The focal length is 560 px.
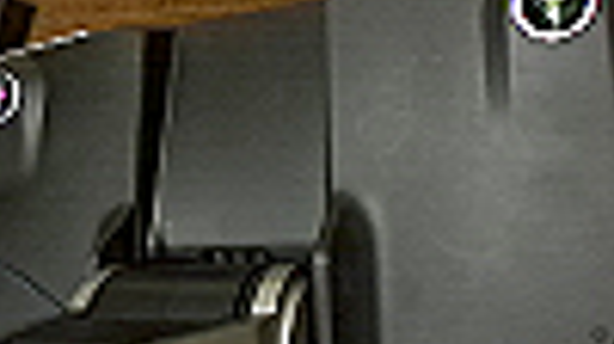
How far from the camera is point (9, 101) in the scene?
1.891 feet

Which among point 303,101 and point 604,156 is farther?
point 303,101

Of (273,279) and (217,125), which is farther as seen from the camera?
(217,125)

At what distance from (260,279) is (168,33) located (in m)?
0.314

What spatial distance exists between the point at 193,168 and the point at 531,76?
306 millimetres

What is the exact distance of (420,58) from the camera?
0.435m

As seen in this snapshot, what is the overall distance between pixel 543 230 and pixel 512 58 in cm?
12.8

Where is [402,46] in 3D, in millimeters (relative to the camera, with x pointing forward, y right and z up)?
(441, 76, 100)

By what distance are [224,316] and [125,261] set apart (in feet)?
0.596

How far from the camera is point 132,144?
0.523 metres

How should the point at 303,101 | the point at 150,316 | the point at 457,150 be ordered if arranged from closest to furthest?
1. the point at 150,316
2. the point at 457,150
3. the point at 303,101

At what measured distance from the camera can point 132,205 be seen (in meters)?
0.510

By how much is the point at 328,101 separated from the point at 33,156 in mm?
319

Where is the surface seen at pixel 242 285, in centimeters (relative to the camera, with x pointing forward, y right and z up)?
(36.7, -4.3, -7.5)

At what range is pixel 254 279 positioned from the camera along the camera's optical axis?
372mm

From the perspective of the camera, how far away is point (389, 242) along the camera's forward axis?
0.415 metres

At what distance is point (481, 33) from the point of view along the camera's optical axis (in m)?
0.420

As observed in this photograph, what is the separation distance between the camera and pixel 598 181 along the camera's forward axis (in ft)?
1.251

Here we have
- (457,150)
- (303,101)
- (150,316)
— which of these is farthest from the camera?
(303,101)

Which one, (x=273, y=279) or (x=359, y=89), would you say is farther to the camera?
(x=359, y=89)

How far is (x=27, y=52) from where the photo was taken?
0.596 metres

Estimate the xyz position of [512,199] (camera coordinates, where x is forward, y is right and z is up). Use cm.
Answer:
(39.7, 14.7, -2.0)

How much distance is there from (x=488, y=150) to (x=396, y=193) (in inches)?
2.92
